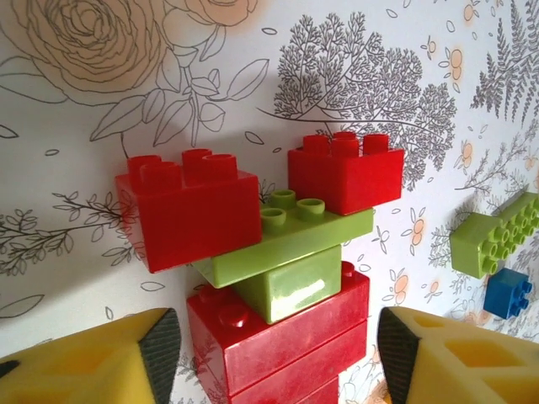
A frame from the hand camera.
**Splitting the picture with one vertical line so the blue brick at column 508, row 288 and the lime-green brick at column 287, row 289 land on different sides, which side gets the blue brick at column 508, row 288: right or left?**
right

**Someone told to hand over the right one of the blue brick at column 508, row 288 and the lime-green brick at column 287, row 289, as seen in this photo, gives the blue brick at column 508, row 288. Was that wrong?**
no

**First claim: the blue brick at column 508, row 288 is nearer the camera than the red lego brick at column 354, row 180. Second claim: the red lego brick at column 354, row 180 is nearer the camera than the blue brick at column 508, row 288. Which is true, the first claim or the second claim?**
the second claim

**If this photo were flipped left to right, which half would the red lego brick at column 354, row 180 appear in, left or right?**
left

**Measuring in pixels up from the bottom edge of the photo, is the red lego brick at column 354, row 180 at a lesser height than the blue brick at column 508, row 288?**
no

